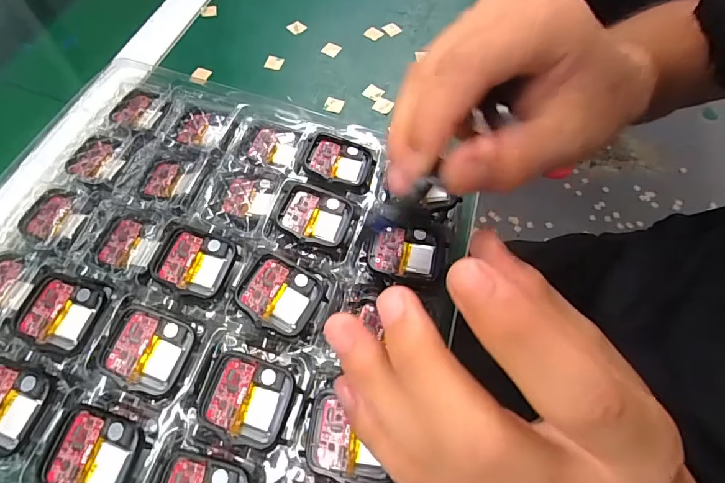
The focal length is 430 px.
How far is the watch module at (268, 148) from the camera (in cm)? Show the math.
Opposite edges: (245, 140), (296, 152)
Actual size ~ 3.8 cm
Size in pixels = sqrt((296 - 245)**2 + (152 - 140)**2) = 52 px
Distance from the camera = focal length * actual size / size in pixels = 430 * 3.8 / 52 = 31.4 cm
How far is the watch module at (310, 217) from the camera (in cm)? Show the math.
Opposite edges: (282, 207), (348, 230)
Actual size ~ 4.3 cm
Size in pixels = sqrt((348 - 282)**2 + (230 - 207)**2) = 70 px
Distance from the camera = focal length * actual size / size in pixels = 430 * 4.3 / 70 = 26.4 cm
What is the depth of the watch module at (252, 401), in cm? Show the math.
Opposite edges: (260, 359), (232, 442)
Actual size ~ 4.3 cm
Size in pixels = sqrt((260 - 232)**2 + (442 - 359)**2) = 88 px
Distance from the camera = focal length * actual size / size in pixels = 430 * 4.3 / 88 = 21.0 cm
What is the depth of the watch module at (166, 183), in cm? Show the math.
Opposite edges: (139, 195), (202, 166)
Actual size ~ 4.7 cm
Size in pixels = sqrt((202 - 139)**2 + (195 - 166)**2) = 69 px
Distance from the camera = focal length * actual size / size in pixels = 430 * 4.7 / 69 = 29.3 cm
